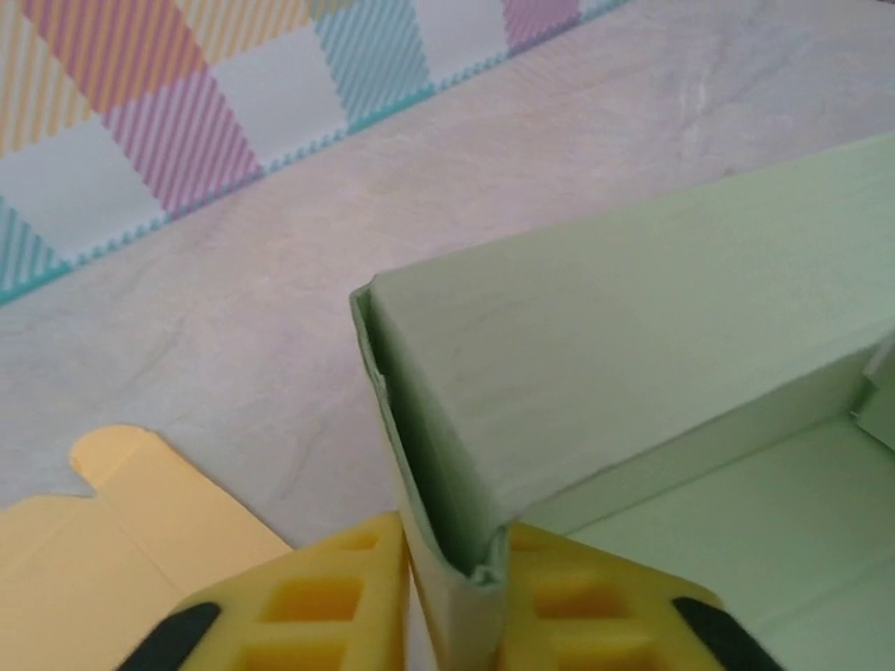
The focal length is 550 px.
In gripper coordinates, how is the paper box at (569, 371) offset from the fingertips in inches? -> Right by 0.8 in; up by 1.2 in; forward by 0.2 in
Is moving up or moving down in the wrist cam view what aims the gripper at the orange die-cut cardboard blank at (94, 569)? -> Down
How far do the fingertips need to slide left or right to match up with the orange die-cut cardboard blank at (94, 569) in inches? -> Left by 6.2 in
Tell me how much farther the gripper must advance to line up with the orange die-cut cardboard blank at (94, 569). Give it in inches. -> Around 4.2 in
